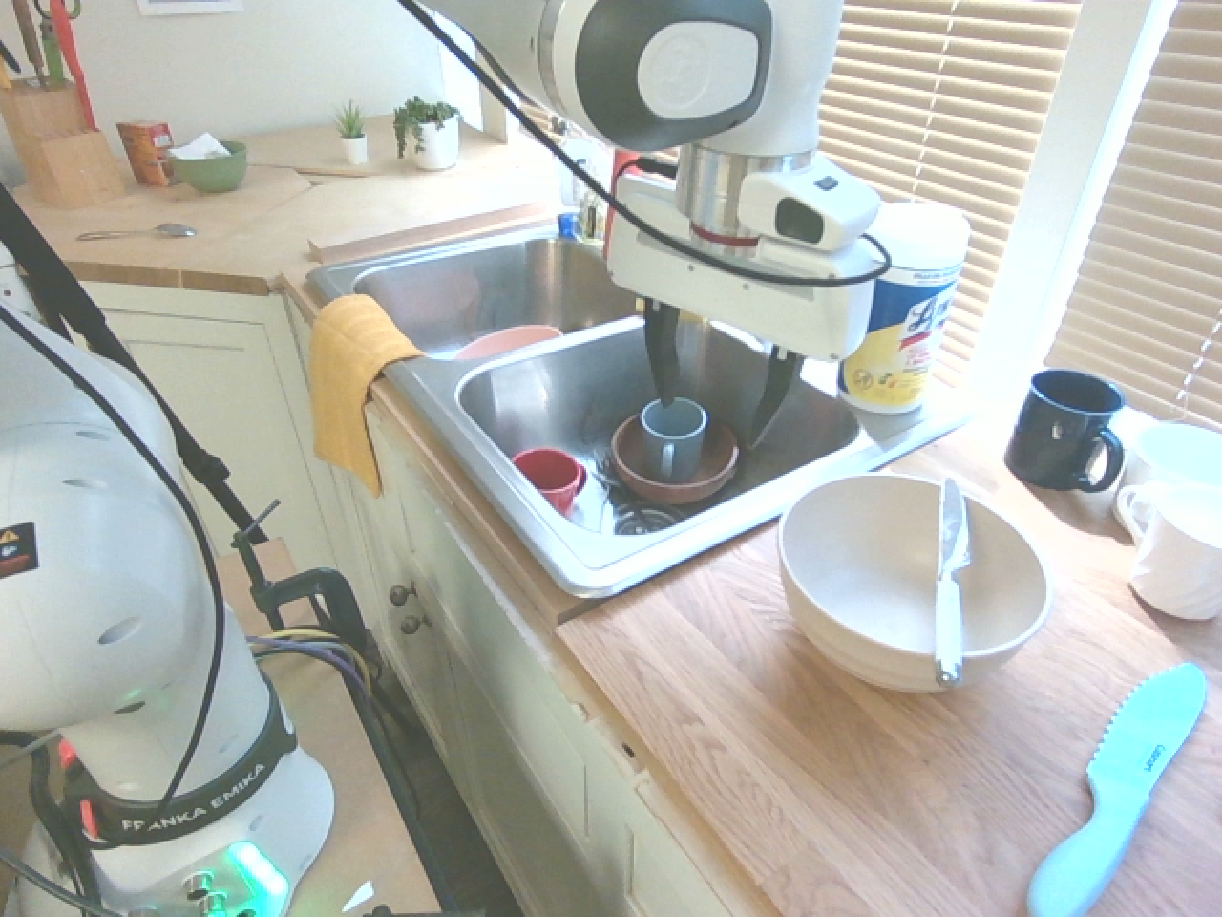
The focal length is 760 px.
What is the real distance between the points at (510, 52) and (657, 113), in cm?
11.2
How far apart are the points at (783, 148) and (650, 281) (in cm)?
13.9
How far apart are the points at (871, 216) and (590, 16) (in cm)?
19.1
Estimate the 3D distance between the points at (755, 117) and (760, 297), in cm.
11.2
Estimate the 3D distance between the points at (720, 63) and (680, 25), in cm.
2.8
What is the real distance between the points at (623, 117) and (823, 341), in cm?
18.9
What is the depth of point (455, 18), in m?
0.43
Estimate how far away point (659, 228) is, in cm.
51.7
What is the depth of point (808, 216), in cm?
42.8
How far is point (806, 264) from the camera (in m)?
0.46
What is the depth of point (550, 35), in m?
0.37
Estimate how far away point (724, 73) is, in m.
0.37
